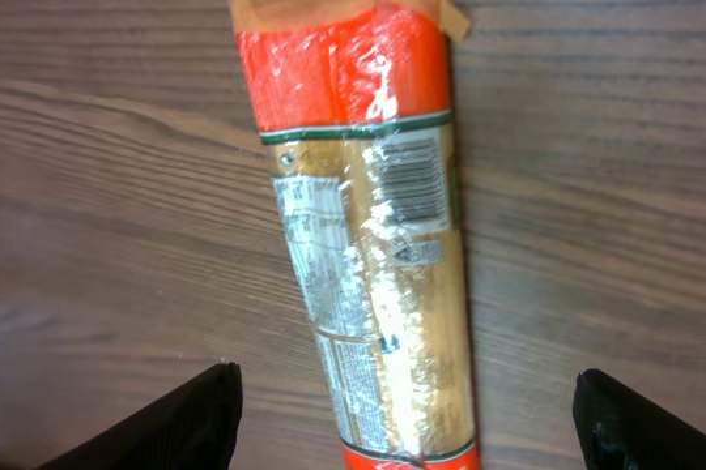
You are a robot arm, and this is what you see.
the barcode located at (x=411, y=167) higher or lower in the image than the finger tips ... higher
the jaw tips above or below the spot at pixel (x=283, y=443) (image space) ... above
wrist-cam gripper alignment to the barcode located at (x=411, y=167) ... 0 millimeters to the right, 25 millimeters up
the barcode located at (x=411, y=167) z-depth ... 168 millimeters
